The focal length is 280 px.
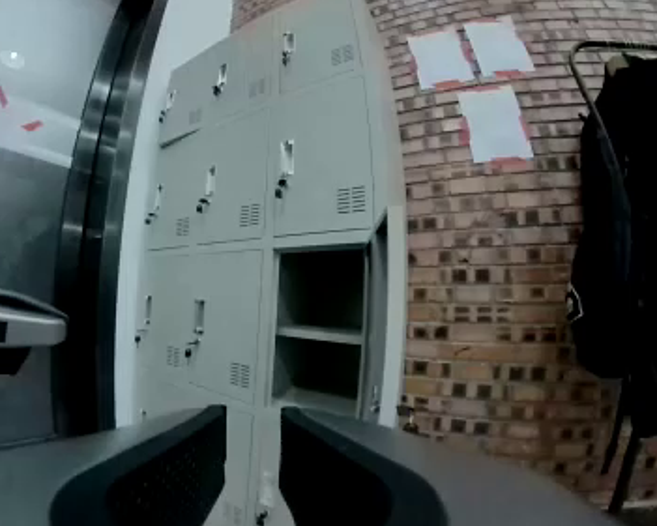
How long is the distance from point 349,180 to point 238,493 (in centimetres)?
93.6

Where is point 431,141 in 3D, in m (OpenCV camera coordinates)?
(0.393, -0.445, 1.026)

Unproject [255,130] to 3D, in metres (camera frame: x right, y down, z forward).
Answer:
(-0.211, -0.416, 0.815)

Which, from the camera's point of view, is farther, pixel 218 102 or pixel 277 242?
pixel 218 102

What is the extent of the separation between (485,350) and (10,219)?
174.3 cm

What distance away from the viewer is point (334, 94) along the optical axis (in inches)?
28.47

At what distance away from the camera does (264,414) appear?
2.247 ft

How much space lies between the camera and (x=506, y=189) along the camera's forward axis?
3.017ft

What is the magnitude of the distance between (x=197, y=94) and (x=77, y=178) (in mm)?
627

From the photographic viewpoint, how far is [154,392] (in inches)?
33.63

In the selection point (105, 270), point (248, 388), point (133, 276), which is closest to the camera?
point (248, 388)

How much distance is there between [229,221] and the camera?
31.93 inches

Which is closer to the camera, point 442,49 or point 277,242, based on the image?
point 277,242

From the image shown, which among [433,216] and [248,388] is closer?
[248,388]

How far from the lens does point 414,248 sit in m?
1.02

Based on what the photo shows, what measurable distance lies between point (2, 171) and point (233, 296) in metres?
1.02

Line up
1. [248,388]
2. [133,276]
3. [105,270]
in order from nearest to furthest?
[248,388] → [105,270] → [133,276]

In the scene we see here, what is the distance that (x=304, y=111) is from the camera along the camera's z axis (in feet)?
2.48

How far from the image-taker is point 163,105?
102.5 cm

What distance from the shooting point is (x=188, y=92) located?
98.0 cm

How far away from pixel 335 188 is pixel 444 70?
81.1 centimetres

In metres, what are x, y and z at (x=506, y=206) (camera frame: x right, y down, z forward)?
(0.599, -0.185, 0.915)

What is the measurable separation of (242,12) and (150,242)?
1.75 metres
